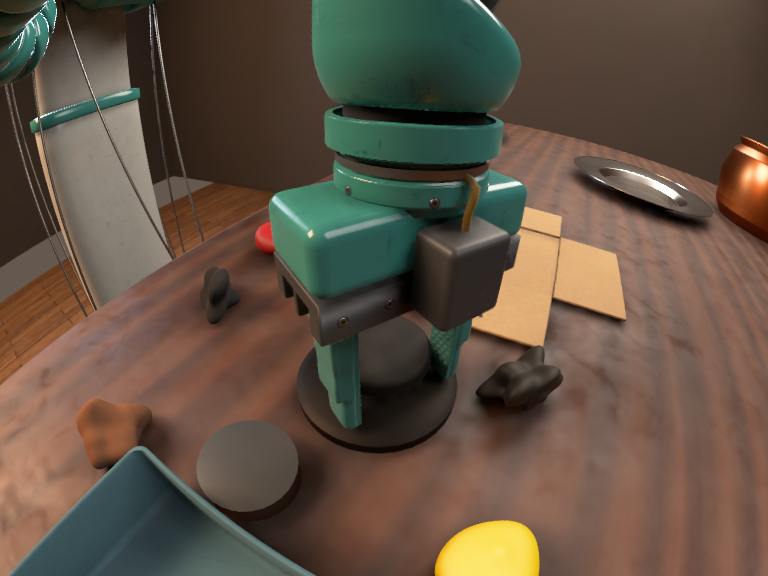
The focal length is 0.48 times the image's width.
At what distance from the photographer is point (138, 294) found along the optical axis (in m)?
0.33

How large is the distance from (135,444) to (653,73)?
2188 millimetres

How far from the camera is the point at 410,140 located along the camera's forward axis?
0.11 meters

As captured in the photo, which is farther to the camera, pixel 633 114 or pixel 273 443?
pixel 633 114

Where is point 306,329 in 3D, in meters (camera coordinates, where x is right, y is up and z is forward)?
(-0.063, -0.034, 0.295)

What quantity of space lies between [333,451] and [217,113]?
10.673 ft

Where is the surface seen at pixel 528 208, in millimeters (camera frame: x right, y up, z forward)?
(217, 119, 515)

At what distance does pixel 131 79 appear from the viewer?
2507mm

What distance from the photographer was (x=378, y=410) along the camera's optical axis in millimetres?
218

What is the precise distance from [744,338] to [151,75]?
13.797 ft

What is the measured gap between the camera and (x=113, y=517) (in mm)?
127

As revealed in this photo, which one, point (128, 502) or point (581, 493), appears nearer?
point (128, 502)

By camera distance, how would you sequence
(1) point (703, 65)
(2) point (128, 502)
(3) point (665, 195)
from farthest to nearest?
(1) point (703, 65)
(3) point (665, 195)
(2) point (128, 502)

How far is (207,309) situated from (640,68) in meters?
2.07

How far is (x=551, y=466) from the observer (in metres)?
0.19

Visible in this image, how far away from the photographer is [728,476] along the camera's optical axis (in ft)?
0.52

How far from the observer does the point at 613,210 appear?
566 millimetres

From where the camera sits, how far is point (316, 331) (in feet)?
0.44

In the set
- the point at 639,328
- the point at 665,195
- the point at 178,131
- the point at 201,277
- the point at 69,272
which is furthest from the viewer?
the point at 178,131

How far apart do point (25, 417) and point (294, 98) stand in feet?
8.47

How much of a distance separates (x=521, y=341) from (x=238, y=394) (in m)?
0.22

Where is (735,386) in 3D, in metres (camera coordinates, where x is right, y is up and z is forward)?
(0.336, -0.094, 0.228)

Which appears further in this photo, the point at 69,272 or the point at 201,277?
the point at 69,272
